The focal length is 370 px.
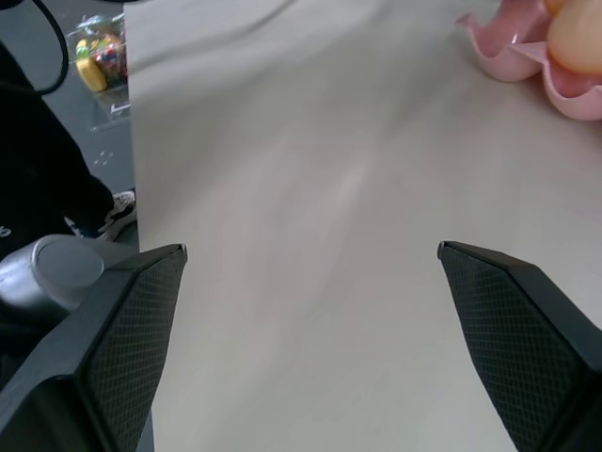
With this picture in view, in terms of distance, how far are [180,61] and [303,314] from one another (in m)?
0.247

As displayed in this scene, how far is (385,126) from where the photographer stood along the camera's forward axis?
0.218m

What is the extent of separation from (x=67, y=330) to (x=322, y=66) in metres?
0.249

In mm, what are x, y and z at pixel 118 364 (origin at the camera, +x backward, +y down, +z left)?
(-63, 24, 30)

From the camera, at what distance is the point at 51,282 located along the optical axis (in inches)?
11.66

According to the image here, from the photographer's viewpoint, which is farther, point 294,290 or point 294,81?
point 294,81

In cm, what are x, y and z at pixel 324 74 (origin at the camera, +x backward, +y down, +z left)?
(-25.9, -10.6, -2.0)

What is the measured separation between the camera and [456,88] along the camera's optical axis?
225mm

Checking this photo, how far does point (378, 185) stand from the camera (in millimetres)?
195

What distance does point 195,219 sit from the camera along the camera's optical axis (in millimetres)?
209

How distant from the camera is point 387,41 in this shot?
269mm

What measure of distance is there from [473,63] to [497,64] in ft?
0.077

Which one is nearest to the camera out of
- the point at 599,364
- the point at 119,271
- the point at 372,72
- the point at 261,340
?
the point at 599,364

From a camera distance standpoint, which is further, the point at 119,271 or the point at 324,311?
the point at 324,311

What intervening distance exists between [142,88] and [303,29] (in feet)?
0.447

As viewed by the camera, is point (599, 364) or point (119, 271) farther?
point (119, 271)

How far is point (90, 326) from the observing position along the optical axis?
0.061m

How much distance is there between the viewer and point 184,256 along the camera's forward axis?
4.24 inches

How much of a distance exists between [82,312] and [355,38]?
0.917 feet

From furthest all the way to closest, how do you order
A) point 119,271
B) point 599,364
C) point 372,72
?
point 372,72 > point 119,271 > point 599,364

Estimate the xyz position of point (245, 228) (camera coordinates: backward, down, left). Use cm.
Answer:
(-19.9, 0.1, 2.7)

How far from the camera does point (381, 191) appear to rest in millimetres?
192

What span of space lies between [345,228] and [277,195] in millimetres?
45
